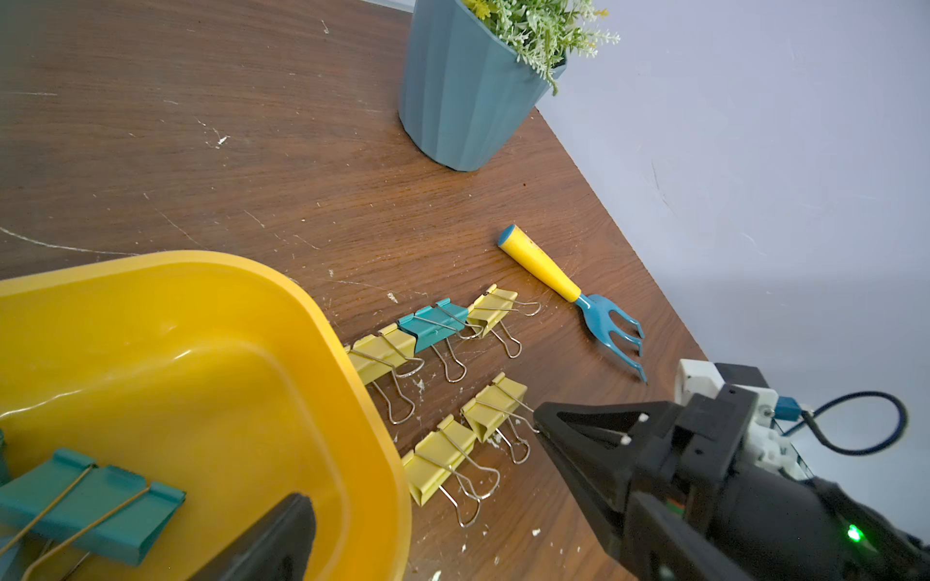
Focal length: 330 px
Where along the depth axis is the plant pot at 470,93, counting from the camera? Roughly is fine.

0.27 m

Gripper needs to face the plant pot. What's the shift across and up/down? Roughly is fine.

0.00 m to the right and 0.12 m up

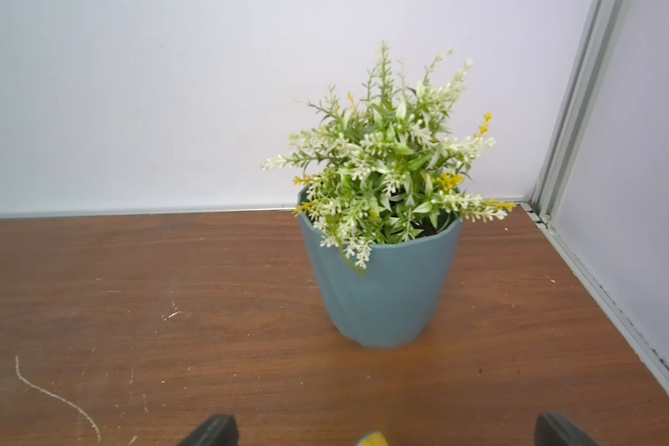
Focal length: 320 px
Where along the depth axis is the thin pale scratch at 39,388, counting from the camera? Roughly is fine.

0.28 m

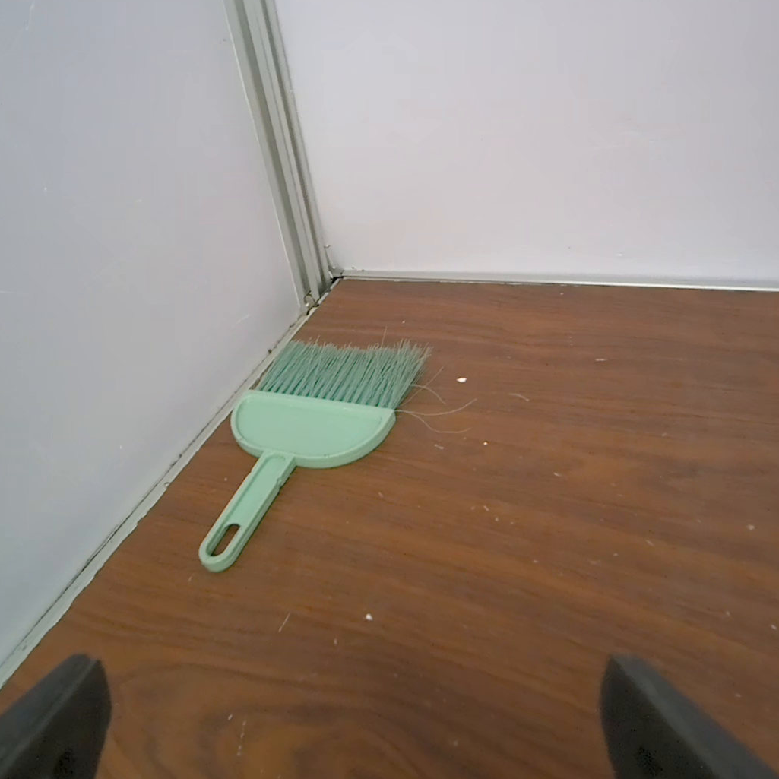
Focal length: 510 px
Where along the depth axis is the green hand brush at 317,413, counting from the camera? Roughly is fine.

0.36 m

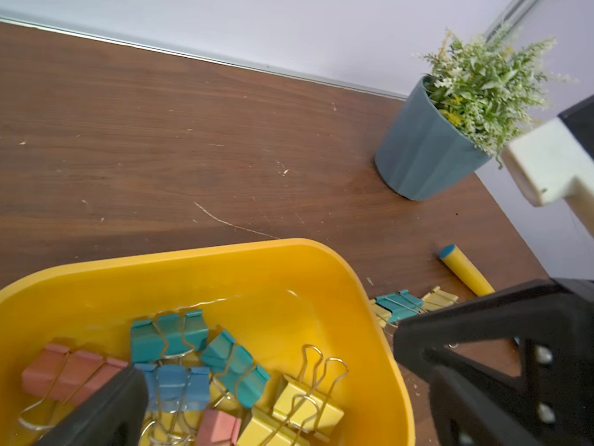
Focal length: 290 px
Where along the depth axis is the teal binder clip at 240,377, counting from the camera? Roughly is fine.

0.22 m

